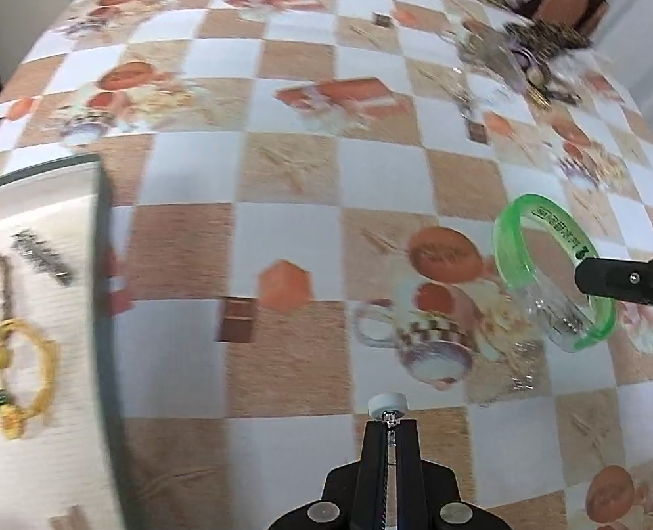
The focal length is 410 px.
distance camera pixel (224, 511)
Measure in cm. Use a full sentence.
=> Looking through the camera, pixel (224, 511) is about 16.8 centimeters away.
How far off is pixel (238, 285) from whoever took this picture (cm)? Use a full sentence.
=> From the lens, pixel (238, 285) is about 22.4 centimeters away.
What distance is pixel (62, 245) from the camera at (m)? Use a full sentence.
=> Pixel (62, 245) sits 0.216 meters from the camera.
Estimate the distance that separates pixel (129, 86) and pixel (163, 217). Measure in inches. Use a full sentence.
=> The actual distance between pixel (129, 86) and pixel (163, 217) is close to 5.8 inches.
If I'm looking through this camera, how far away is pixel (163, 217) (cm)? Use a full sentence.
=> The distance between the lens and pixel (163, 217) is 23.7 centimeters.
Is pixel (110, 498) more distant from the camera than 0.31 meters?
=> no
